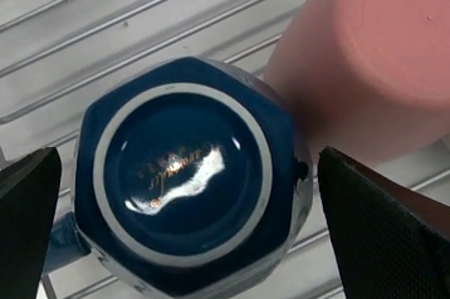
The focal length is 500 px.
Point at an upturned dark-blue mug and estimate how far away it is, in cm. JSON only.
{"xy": [181, 176], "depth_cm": 12.6}
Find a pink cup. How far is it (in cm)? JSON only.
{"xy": [407, 37], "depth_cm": 13.5}
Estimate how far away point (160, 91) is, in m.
0.13
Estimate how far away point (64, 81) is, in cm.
30.0
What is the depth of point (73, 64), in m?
0.30
